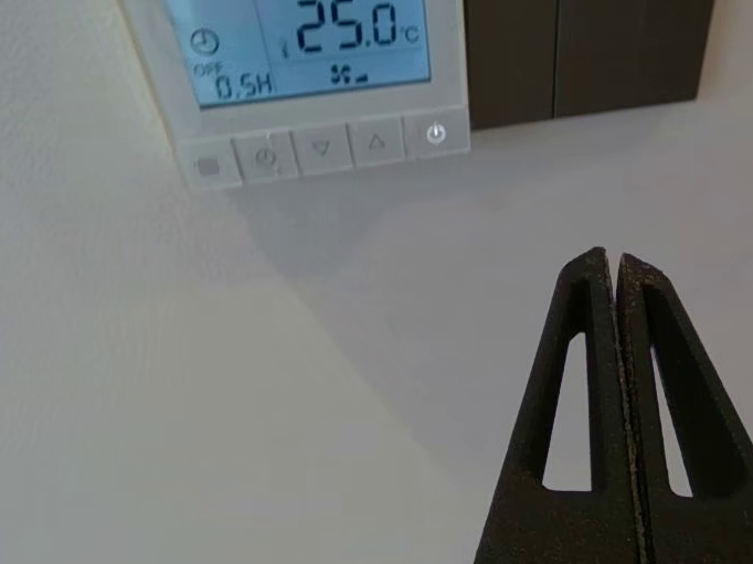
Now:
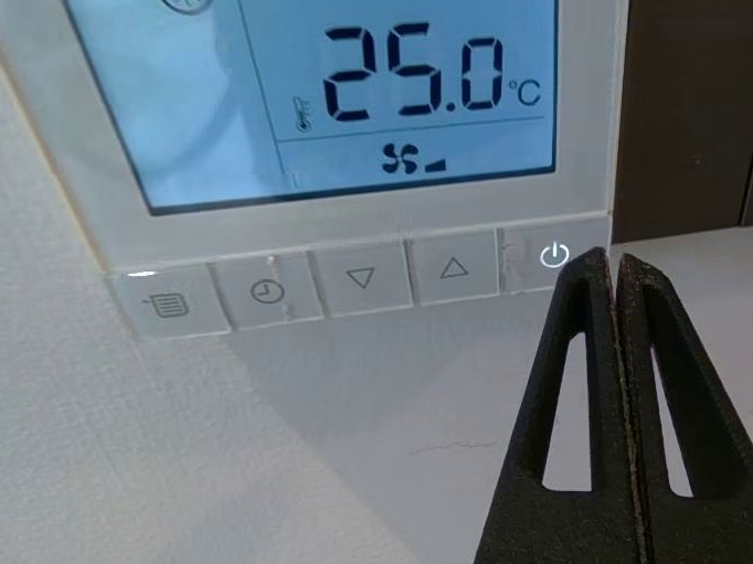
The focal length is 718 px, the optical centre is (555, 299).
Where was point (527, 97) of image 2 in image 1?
[410, 37]
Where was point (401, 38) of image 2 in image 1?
[338, 4]
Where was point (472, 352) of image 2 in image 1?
[394, 211]
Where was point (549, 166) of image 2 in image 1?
[427, 77]
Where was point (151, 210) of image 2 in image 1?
[200, 106]
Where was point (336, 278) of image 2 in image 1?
[306, 148]
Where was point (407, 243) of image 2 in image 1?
[347, 125]
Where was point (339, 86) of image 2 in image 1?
[305, 32]
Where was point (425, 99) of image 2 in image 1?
[353, 39]
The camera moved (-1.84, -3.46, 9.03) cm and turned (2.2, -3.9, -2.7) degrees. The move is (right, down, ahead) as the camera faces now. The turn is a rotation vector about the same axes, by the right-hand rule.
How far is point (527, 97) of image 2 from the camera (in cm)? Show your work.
Match in image 1: (410, 37)
Lens distortion: small
With the camera's turn undone = (410, 37) rotated by (-2.2, 3.9, 2.7) degrees = (473, 65)
Shift in x = 473 - 527 = -54 px
Pixels from centre = 473 - 555 = -82 px
Depth = (focal length · move right - pixels from centre · move ahead) / shift = (718 · (-1.84) - (-82) · 9.03) / (-54) = (-1321.12 - (-740.46)) / (-54) = -580.66 / (-54) = 10.8 cm
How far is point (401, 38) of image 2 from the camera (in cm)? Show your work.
Match in image 1: (338, 4)
Lens distortion: small
With the camera's turn undone = (338, 4) rotated by (-2.2, 3.9, 2.7) degrees = (406, 32)
Shift in y = 32 - 38 = -6 px, too small to triangulate
Depth ≈ 9.8 cm
